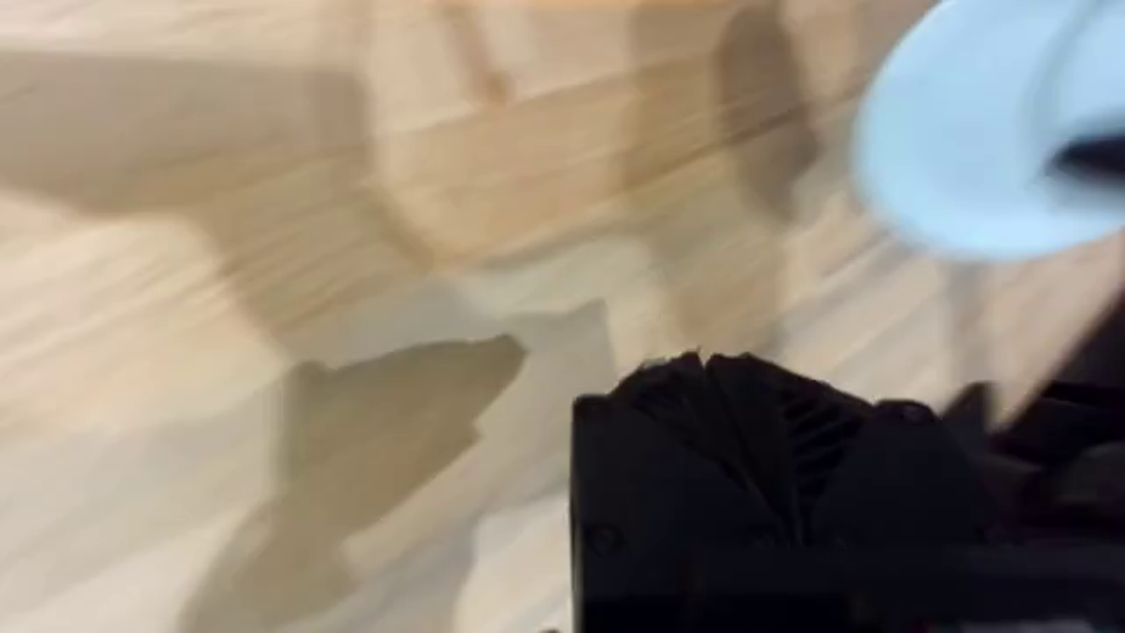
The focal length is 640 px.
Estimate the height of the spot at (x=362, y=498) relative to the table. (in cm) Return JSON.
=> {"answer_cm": 0.0}
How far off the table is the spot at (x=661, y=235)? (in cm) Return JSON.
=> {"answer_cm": 0.0}
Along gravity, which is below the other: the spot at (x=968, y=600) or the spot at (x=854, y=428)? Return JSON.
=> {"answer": "spot at (x=854, y=428)"}
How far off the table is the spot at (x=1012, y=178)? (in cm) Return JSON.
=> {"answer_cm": 10.5}
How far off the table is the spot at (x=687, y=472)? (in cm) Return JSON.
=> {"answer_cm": 12.8}
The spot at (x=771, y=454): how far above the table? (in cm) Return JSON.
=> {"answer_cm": 13.3}
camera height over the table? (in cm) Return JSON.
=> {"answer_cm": 20.2}
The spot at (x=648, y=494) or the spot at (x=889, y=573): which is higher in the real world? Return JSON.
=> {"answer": "spot at (x=889, y=573)"}
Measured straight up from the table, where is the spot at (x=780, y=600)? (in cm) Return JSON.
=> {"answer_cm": 15.8}
